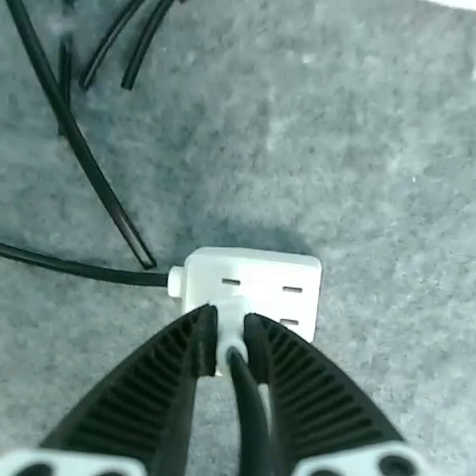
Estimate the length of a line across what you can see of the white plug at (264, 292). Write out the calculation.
Physical span: about 5.6 cm
Endpoints: (169, 280), (317, 300)
Span in pixels = sqrt((317 - 169)^2 + (300 - 280)^2) = 149 px
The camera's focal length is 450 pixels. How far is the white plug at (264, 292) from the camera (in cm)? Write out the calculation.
Distance = focal length * physical span / span in pixels = 450 * 5.6 / 149 = 16.9 cm
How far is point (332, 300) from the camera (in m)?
0.174
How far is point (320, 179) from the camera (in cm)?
16.5
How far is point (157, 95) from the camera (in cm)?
16.5
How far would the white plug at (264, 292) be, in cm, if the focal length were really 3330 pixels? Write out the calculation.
Distance = focal length * physical span / span in pixels = 3330 * 5.6 / 149 = 125.2 cm
